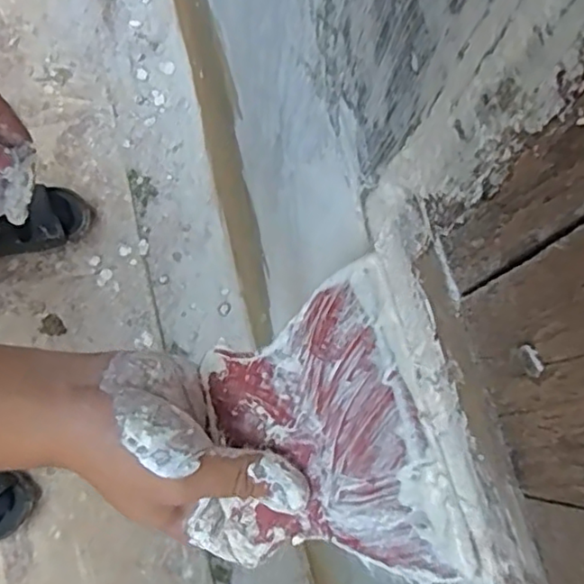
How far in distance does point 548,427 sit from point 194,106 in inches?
40.57

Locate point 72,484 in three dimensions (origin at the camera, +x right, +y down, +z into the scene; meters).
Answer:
(-0.333, 0.290, 0.948)

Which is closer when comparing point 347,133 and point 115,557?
point 347,133

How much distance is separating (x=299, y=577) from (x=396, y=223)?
2.725 ft

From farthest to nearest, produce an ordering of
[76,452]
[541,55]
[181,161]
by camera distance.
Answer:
[181,161] → [76,452] → [541,55]

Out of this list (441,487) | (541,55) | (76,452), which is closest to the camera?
(541,55)

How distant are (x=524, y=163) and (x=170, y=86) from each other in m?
1.058

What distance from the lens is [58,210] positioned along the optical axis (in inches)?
39.73

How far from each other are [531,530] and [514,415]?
36 millimetres

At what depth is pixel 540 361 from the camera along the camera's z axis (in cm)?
16.1

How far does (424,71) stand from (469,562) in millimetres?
170

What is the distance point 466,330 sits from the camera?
0.202 metres

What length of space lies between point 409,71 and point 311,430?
15.2cm

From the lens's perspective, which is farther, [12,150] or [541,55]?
[12,150]

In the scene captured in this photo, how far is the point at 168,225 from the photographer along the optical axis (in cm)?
104.9

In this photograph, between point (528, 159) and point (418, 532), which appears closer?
point (528, 159)

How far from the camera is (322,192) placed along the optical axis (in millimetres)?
322

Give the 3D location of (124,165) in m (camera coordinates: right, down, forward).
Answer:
(-0.295, -0.223, 1.079)

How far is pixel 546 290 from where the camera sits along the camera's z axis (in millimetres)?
151

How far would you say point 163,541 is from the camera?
0.941 meters

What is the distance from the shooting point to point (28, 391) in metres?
0.272

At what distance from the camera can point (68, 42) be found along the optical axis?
1.132 meters

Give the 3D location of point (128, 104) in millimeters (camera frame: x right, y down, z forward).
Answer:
(-295, -338, 1099)
